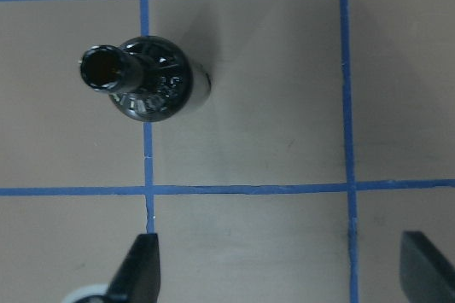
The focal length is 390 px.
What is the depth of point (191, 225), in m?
0.476
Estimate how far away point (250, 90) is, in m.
0.475
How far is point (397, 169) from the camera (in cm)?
46.9
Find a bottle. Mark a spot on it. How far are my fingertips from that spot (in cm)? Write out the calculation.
Where the fingertips would meet: at (277, 241), depth ≈ 16.0 cm
Bottle: at (150, 80), depth ≈ 28.8 cm
Forward = object depth - fingertip depth = 28.8 - 16.0 = 12.8 cm
Right of the fingertips ≈ -8.3 cm
Down from the fingertips ≈ -7.1 cm
Straight-line distance = √(forward² + right² + down²) = √(12.8² + (-8.3)² + (-7.1)²) = 16.8 cm
